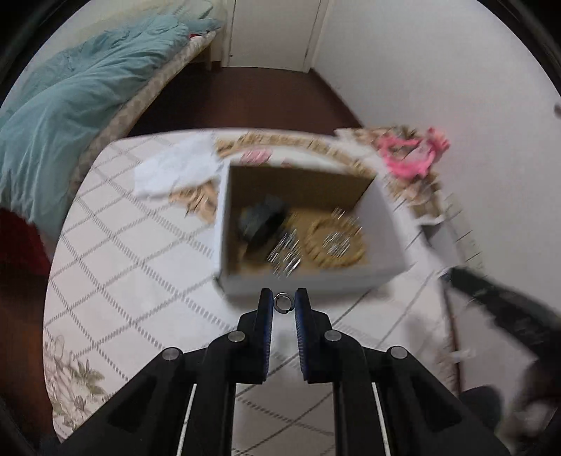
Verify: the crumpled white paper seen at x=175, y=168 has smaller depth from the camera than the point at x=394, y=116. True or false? True.
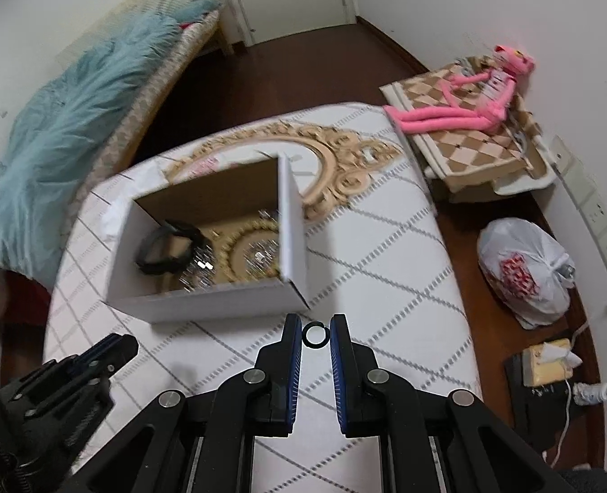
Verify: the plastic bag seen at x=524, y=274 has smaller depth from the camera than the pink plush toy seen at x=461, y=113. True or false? True.
